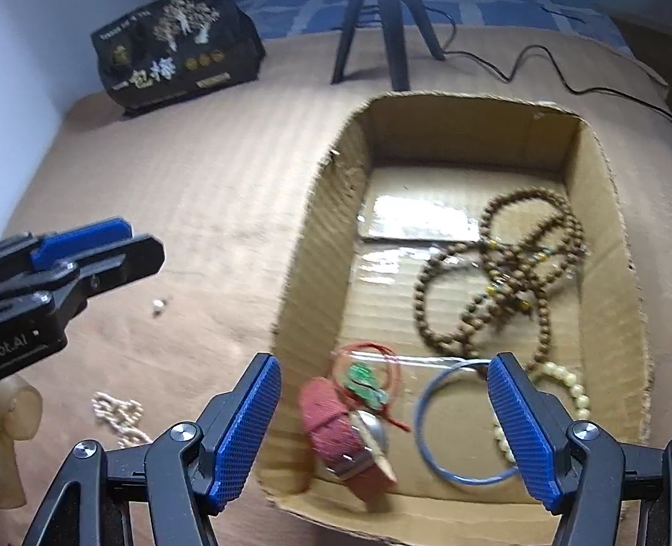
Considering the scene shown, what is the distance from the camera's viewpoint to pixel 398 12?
0.257 meters

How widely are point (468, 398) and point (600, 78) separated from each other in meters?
0.393

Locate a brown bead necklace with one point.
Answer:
(511, 272)

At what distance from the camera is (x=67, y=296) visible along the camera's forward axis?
4.24 inches

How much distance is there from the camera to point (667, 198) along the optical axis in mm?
213

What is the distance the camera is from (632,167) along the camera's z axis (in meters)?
0.235

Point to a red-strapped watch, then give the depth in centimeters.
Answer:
[344,433], 14.3 centimeters

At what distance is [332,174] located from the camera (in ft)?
0.745

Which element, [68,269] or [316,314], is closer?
[68,269]

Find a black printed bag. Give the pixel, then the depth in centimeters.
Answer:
(177, 39), 37.4 centimeters

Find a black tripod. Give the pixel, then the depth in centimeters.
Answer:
(392, 27), 26.6 centimeters

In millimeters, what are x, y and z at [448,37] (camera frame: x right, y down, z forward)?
(136, -304, 384)

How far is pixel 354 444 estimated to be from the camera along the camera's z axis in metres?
0.140

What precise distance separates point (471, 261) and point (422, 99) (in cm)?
11.9

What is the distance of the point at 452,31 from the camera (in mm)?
390

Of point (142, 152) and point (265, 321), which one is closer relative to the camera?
point (265, 321)

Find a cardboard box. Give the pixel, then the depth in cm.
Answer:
(309, 224), 20.3 cm

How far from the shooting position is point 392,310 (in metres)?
0.227

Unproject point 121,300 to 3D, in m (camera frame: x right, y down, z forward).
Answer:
(-0.196, 0.026, 0.294)

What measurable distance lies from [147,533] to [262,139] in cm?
36.7

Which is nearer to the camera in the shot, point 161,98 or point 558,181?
point 558,181

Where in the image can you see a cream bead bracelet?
(571, 391)

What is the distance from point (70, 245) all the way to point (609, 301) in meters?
0.283
